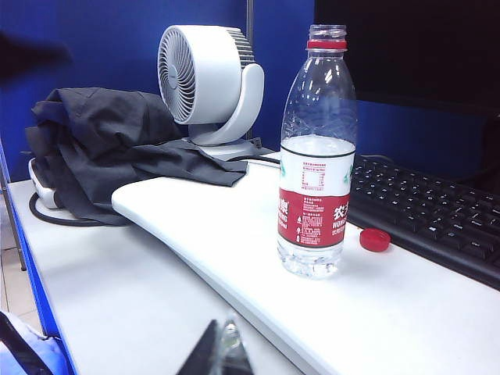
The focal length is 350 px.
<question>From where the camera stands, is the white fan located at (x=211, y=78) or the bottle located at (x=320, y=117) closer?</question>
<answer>The bottle</answer>
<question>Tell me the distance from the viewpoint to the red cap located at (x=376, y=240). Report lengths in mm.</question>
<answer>394 mm</answer>
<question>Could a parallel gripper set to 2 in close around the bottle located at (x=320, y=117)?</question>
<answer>Nope</answer>
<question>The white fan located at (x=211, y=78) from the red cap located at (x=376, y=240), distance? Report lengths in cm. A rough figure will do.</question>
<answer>44 cm</answer>
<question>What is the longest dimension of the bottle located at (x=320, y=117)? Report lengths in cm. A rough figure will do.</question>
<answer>22 cm</answer>
